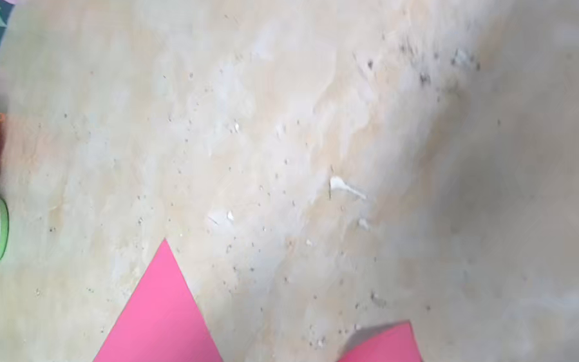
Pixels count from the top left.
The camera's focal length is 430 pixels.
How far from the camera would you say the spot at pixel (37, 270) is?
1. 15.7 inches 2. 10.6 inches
1
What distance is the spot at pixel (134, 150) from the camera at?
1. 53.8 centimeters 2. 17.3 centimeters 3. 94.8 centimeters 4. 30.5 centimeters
4
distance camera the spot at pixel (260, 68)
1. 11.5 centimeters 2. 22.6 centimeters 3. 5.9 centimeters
2
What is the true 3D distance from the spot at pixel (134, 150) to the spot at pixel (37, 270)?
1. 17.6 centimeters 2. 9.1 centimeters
1
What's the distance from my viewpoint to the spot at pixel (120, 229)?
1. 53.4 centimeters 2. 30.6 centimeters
2
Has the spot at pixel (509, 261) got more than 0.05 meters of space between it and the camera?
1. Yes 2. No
1
